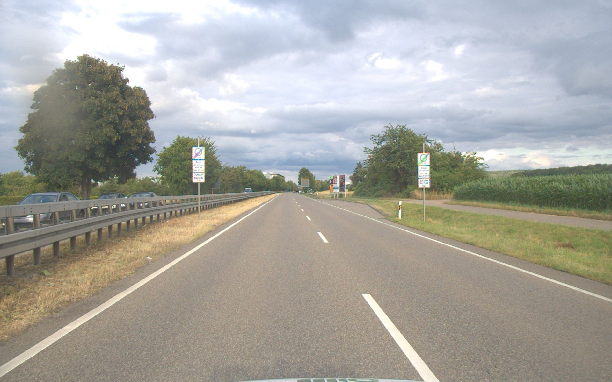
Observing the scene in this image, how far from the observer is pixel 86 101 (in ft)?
161

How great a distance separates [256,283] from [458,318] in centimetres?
344

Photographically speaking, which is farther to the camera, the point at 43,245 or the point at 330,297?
the point at 43,245

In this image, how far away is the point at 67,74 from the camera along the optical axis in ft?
150

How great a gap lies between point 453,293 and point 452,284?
32.2 inches

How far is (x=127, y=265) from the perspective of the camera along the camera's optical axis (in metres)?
10.4

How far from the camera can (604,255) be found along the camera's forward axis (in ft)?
44.6

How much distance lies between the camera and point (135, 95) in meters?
49.8

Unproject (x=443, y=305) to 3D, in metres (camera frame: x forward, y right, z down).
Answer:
(6.99, 1.80, 1.53)

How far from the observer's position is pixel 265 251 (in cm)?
1302

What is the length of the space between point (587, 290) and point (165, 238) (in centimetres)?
1181

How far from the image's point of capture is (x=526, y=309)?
6790 mm

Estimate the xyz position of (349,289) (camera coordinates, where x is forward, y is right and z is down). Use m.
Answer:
(8.13, 0.61, 1.53)

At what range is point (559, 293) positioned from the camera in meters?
7.95

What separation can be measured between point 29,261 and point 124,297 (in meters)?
4.68

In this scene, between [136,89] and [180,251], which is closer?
[180,251]

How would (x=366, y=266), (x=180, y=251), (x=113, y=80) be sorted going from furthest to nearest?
(x=113, y=80)
(x=180, y=251)
(x=366, y=266)

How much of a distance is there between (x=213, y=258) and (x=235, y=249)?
5.51 feet

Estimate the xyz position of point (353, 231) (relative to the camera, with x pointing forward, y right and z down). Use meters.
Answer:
(20.10, 1.66, 1.61)

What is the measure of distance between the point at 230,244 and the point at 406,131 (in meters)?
58.5

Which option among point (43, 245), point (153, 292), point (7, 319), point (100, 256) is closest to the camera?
point (7, 319)

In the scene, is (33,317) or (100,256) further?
(100,256)

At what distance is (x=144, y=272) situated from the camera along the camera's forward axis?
960cm
